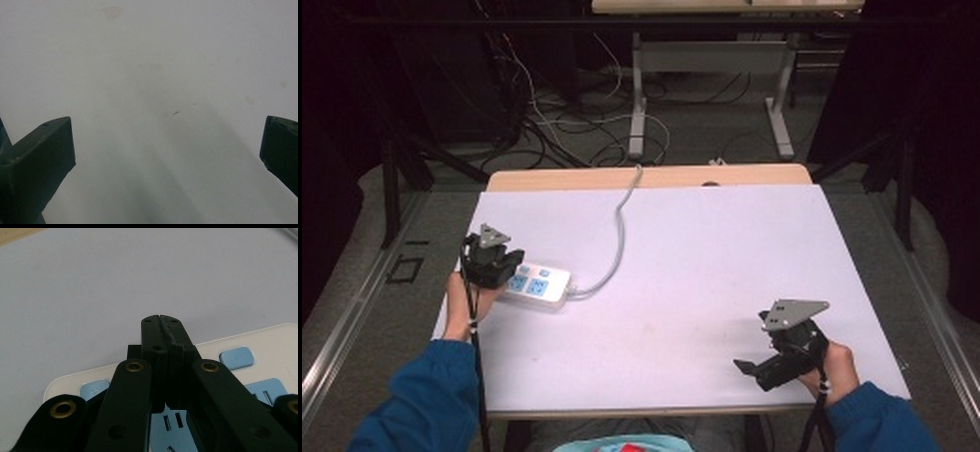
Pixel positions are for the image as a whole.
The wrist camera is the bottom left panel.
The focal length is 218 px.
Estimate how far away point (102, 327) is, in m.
0.185
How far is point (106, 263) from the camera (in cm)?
22.4
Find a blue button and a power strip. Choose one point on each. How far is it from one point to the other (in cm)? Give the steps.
Blue button: at (237, 357), depth ≈ 12.4 cm
Power strip: at (282, 347), depth ≈ 12.6 cm
Difference across the image ≈ 2.8 cm
Depth difference = 12.6 − 12.4 = 0.2 cm
Straight-line distance = √(difference across the image² + depth difference²) = √(2.8² + 0.2²) = 2.8 cm
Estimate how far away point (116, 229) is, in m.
0.251
